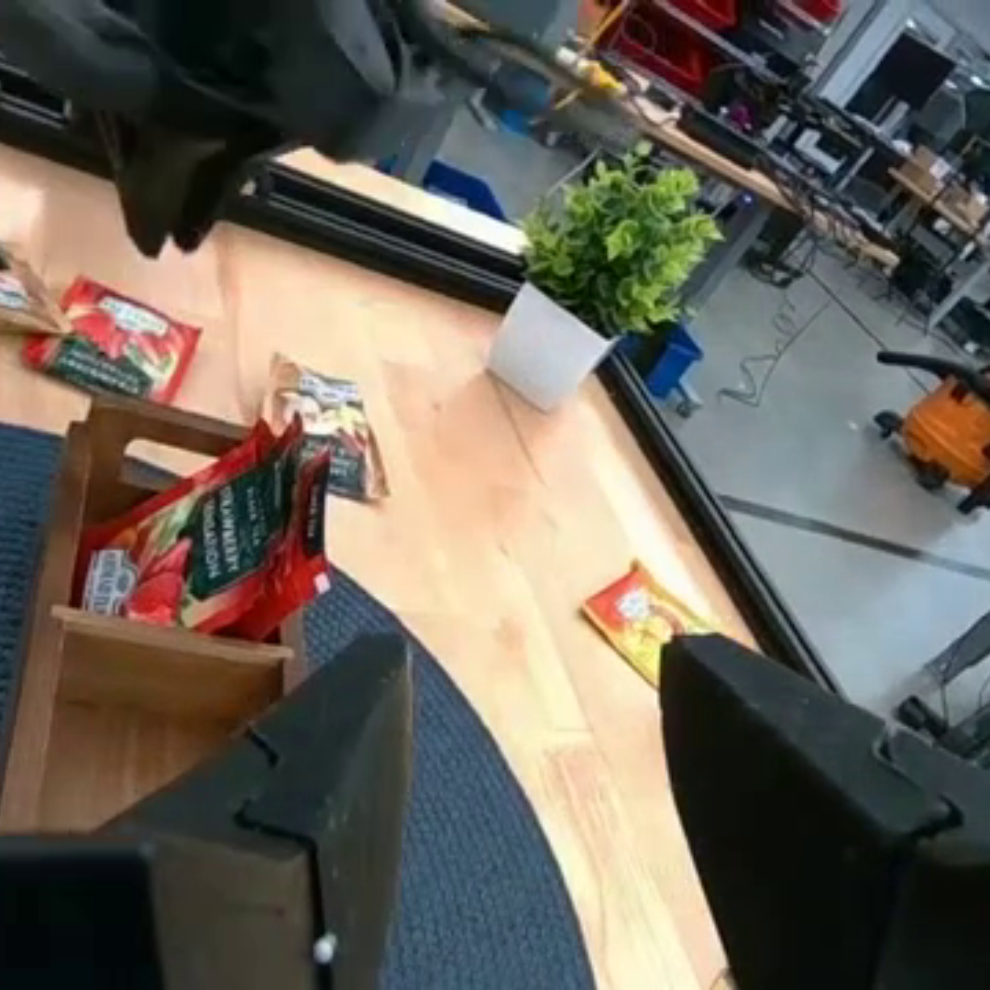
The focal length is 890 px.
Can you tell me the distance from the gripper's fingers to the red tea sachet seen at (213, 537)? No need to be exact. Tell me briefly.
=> About 0.19 meters.
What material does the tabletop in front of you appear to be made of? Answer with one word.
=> Wood
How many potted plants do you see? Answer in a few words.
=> Just one.
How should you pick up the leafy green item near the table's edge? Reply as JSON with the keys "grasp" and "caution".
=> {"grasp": "Grip the pale pot by its sides", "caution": "Avoid pulling on the leaves, and keep it upright so it doesn't tip off the edge"}
